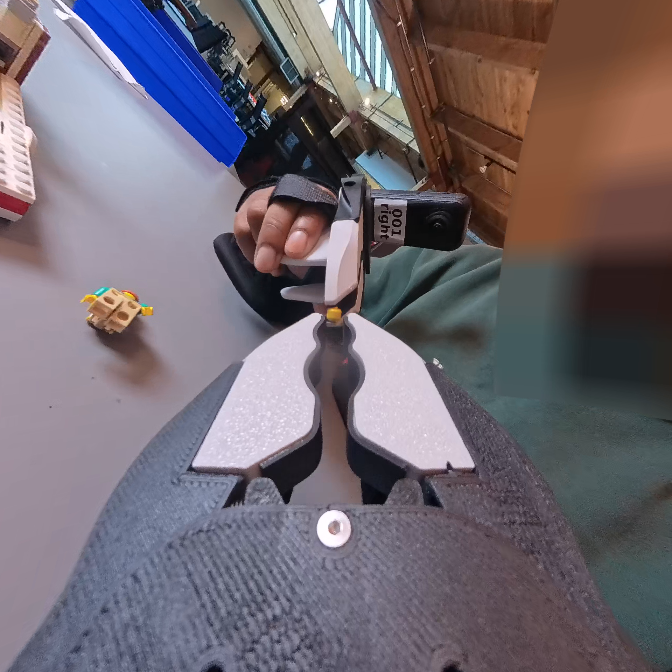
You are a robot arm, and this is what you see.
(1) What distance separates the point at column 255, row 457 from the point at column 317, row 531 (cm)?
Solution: 2.3 cm
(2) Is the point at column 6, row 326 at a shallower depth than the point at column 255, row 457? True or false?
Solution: False
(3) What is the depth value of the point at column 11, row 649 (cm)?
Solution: 7.2 cm
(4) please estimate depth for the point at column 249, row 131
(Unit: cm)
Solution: 422.6 cm
